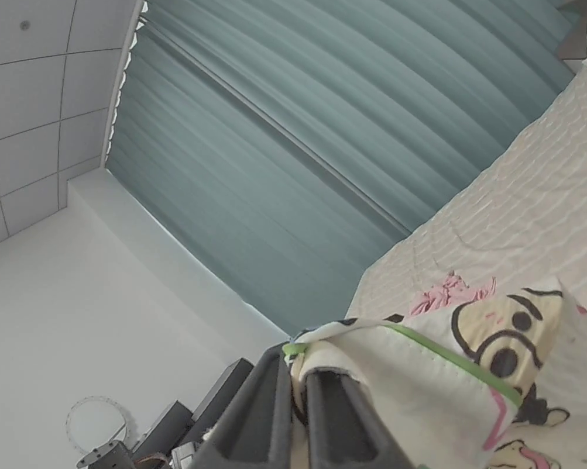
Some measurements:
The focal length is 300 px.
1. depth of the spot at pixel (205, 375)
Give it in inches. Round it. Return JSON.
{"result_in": 104}
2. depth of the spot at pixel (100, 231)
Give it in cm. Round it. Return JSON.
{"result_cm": 266}
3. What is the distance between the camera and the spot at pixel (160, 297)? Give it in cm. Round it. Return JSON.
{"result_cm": 270}
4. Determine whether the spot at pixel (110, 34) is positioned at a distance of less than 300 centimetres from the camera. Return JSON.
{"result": true}
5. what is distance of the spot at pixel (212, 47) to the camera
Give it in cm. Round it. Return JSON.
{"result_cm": 175}
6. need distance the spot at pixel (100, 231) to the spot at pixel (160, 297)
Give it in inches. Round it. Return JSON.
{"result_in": 34}
